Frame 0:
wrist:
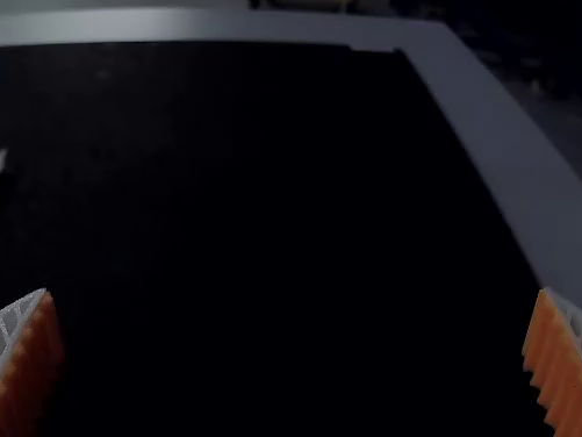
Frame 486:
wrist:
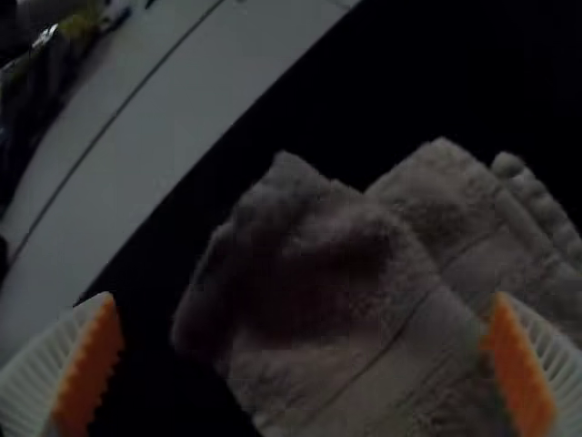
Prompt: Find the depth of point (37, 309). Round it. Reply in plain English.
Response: Its depth is about 0.44 m.

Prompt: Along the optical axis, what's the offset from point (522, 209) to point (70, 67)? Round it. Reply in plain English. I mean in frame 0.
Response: Point (70, 67) is farther by 0.24 m.

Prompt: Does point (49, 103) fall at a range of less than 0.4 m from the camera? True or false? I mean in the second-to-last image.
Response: false

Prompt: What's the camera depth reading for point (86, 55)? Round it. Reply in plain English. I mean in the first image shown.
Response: Approximately 0.84 m.

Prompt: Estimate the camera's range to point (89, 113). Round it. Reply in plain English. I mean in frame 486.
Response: Approximately 0.60 m.

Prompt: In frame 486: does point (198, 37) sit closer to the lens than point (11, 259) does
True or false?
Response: true

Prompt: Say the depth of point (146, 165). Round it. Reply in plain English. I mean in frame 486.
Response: It's 0.39 m away.

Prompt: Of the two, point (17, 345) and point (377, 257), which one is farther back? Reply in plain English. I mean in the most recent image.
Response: The more distant is point (17, 345).

